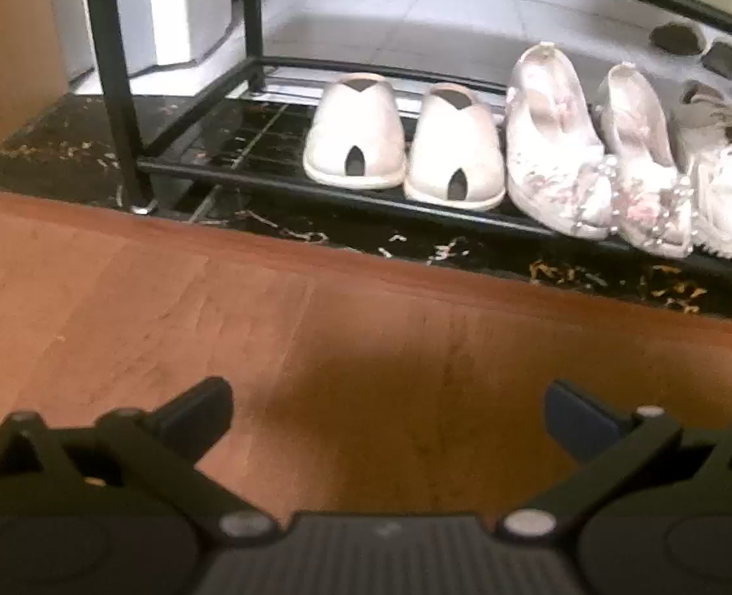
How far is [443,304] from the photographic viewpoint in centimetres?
38.4

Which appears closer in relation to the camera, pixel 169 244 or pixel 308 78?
pixel 169 244

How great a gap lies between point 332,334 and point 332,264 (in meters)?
0.07

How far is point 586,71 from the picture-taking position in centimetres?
86.6

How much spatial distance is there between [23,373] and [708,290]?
636 mm

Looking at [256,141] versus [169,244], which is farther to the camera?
[256,141]

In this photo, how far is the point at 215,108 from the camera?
61.7 centimetres

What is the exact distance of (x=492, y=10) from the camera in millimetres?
1154

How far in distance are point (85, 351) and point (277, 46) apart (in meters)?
0.74

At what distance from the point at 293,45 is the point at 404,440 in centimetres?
82.1

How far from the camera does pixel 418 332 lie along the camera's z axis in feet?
1.20

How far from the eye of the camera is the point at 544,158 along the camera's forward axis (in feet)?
1.25

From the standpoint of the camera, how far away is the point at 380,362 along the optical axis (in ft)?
1.13

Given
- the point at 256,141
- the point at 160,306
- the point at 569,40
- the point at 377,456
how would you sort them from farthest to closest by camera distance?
the point at 569,40
the point at 256,141
the point at 160,306
the point at 377,456

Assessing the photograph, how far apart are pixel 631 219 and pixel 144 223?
44.9cm

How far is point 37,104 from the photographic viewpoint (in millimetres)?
614

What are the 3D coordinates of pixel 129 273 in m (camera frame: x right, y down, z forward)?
(-0.211, -0.019, 0.393)

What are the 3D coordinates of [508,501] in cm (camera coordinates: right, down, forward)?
(8.7, 12.9, 27.3)

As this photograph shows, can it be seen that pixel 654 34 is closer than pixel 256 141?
No

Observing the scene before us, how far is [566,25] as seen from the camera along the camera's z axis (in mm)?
1129

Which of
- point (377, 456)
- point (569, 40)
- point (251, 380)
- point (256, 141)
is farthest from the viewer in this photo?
point (569, 40)

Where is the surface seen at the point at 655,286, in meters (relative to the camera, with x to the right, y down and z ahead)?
(0.280, -0.007, 0.406)

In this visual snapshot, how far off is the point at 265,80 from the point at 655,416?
69.5 cm
